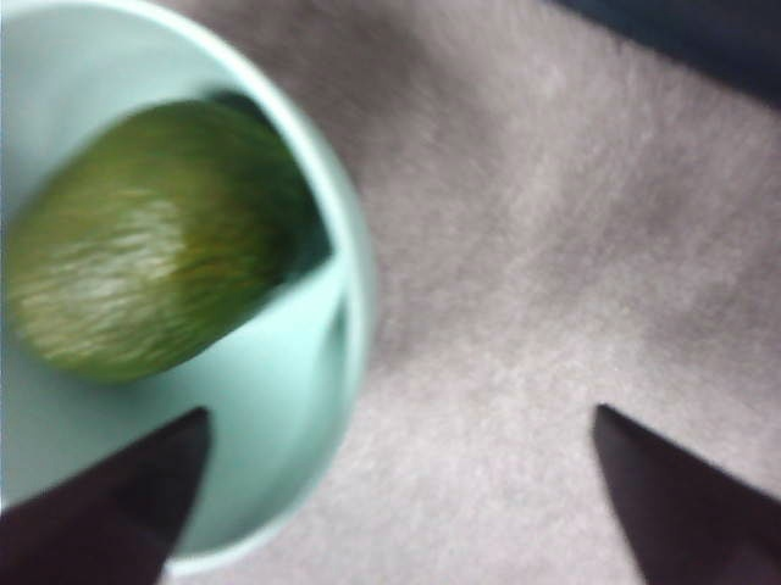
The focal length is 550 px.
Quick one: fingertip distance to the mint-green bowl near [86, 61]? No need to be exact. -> 11 cm
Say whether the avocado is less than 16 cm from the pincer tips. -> yes
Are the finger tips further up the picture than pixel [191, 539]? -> yes
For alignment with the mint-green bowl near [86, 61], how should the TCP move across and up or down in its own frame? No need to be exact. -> 7 cm to the left and 8 cm up
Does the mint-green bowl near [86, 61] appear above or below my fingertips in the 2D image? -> above
